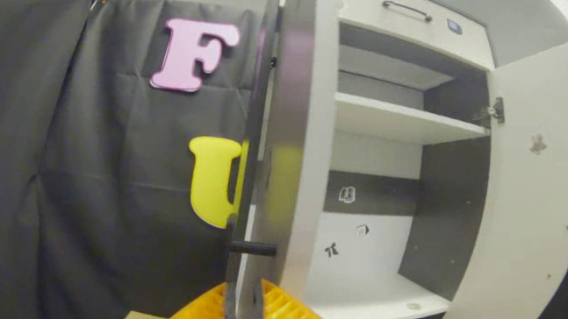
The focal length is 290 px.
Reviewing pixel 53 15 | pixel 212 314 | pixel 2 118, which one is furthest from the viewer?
pixel 53 15

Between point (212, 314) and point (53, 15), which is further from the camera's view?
point (53, 15)

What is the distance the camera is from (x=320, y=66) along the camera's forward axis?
163mm

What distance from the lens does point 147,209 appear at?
0.702 metres

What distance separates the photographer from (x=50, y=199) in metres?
0.593

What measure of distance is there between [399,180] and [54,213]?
982 millimetres

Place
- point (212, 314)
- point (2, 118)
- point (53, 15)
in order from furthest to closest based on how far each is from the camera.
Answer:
point (53, 15), point (2, 118), point (212, 314)

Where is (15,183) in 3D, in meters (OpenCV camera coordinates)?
(-0.773, 0.099, 0.535)

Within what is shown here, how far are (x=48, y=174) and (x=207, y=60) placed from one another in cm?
65.0

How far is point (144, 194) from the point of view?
70.5 centimetres

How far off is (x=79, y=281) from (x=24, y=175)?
401mm

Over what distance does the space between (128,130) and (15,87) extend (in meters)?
0.457

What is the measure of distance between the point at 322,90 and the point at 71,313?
0.993 m

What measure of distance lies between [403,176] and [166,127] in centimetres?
69.3

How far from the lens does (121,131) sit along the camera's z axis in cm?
71.1

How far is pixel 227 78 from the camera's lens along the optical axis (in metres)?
0.829

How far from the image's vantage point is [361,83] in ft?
2.324

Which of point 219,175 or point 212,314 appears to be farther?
point 219,175

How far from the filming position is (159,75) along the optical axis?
777 mm

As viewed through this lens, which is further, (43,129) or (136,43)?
(136,43)

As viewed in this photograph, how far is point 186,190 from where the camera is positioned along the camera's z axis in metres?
0.744

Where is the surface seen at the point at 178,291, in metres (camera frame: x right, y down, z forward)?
(-0.287, 0.443, 0.691)

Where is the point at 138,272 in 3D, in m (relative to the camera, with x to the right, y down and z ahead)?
(-0.398, 0.379, 0.662)
